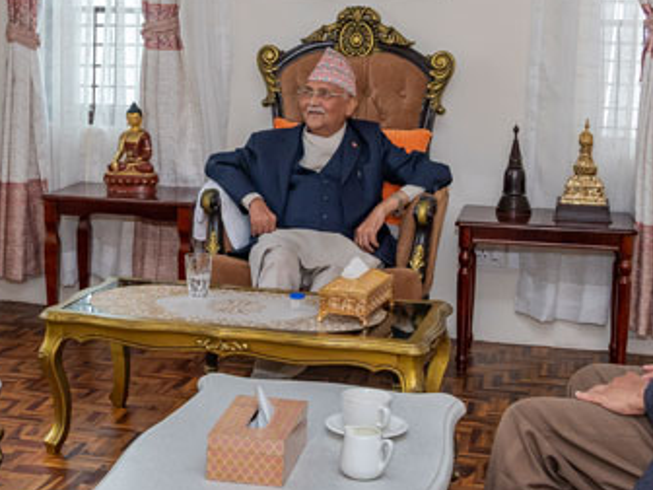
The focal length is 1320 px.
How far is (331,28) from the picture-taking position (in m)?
5.45

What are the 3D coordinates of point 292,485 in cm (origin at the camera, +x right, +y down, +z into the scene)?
(-6, 44, 246)

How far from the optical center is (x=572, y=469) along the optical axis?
2.58m

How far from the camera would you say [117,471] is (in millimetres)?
2496

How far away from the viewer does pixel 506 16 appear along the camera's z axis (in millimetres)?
5478

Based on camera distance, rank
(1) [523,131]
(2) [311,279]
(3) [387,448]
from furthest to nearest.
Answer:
(1) [523,131] > (2) [311,279] > (3) [387,448]

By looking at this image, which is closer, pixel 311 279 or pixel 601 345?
pixel 311 279

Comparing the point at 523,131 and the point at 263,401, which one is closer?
the point at 263,401

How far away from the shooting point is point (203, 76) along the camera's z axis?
5727 millimetres

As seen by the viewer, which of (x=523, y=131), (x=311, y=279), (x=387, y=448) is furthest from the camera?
(x=523, y=131)

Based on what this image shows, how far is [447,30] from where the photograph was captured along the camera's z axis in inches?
218

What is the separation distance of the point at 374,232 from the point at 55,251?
153 cm

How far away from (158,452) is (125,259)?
335cm

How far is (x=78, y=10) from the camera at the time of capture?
5.81 meters

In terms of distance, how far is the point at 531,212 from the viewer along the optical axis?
533 centimetres

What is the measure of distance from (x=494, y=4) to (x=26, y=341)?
2372mm

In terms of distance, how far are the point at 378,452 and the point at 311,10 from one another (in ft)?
11.1

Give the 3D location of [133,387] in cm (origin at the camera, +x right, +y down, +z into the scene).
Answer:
(-71, 52, 481)

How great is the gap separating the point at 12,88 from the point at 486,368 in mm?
2378

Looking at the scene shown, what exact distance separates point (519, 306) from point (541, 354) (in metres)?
0.24

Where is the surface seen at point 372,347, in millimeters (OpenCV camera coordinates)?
(120, 274, 3595)

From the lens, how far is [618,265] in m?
5.05

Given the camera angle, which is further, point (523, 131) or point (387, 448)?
point (523, 131)
